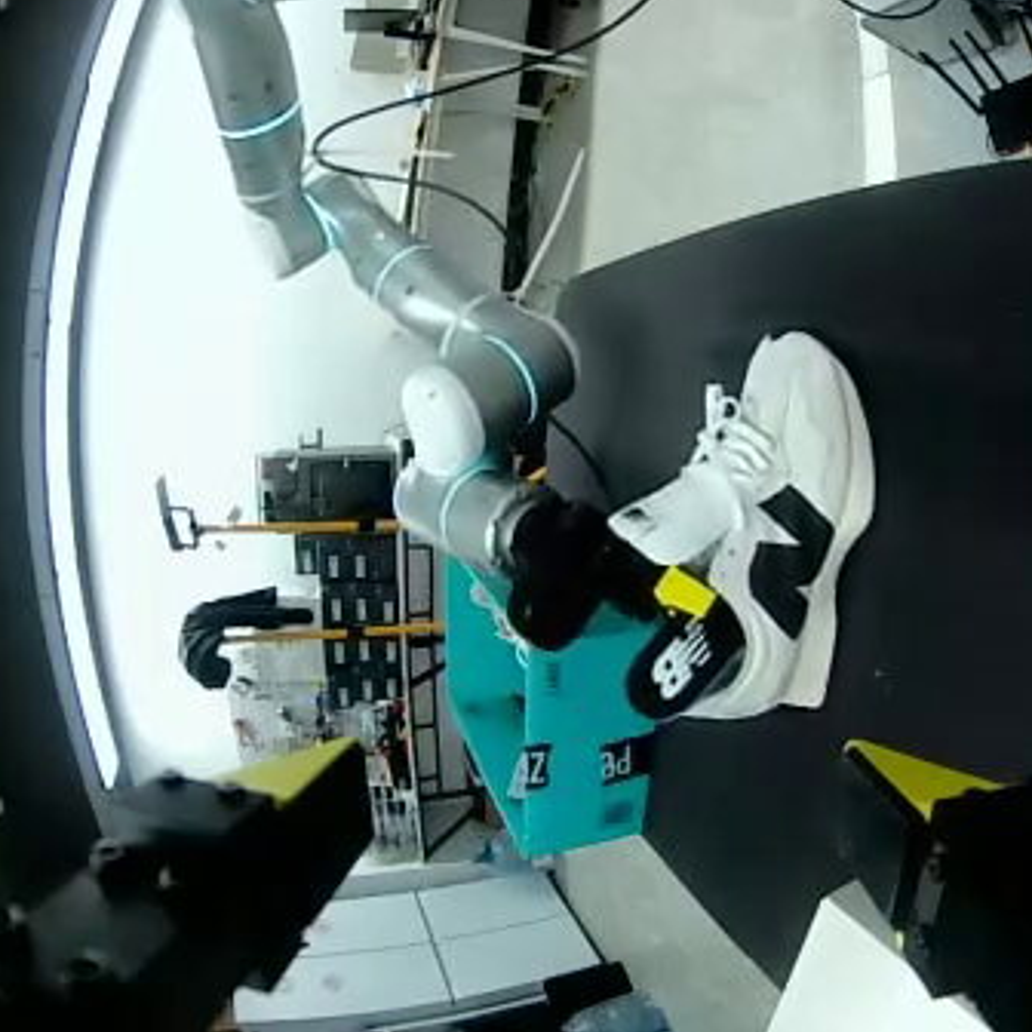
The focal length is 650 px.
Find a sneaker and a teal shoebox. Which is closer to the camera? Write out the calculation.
Sneaker: at (769, 508), depth ≈ 43.2 cm
Teal shoebox: at (557, 738), depth ≈ 65.6 cm
Comparison: 43.2 < 65.6
Answer: sneaker
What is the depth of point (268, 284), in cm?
286.8
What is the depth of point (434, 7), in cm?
246.6
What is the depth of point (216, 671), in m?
2.410
